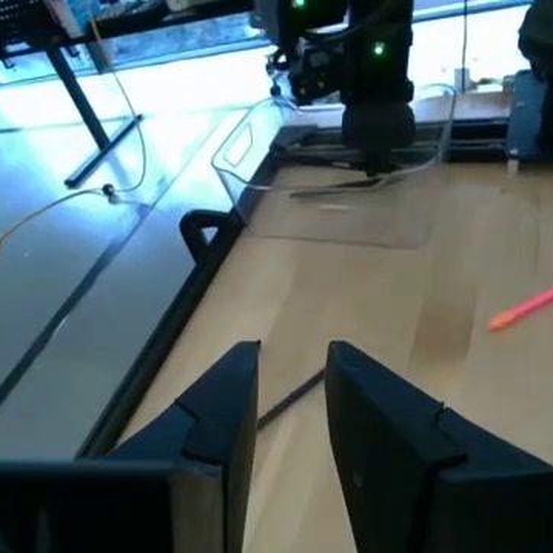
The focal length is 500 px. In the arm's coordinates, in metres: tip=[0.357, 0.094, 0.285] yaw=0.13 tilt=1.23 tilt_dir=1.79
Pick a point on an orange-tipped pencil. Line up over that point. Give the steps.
Orange-tipped pencil: pixel (506, 318)
Spot straight below the gripper: below the picture
Error right in the picture ≈ 0.152 m
Error up in the picture ≈ 0.244 m
Picture right, in the arm's axes = (cos(yaw), sin(yaw)) = (cos(0.13), sin(0.13)) = (0.992, 0.130)
Picture up, in the arm's axes = (-sin(yaw), cos(yaw)) = (-0.130, 0.992)
Move = error right * picture right + error up * picture up = 0.152 * (0.992, 0.130) + 0.244 * (-0.130, 0.992) = (0.119, 0.262) m
New position = tip + move = (0.357, 0.094) + (0.119, 0.262) = (0.476, 0.356) m
Distance to move = sqrt(0.119^2 + 0.262^2) = 0.288 m
Lined up to begin with (within 0.02 m)? 0.288 >= 0.02, so no
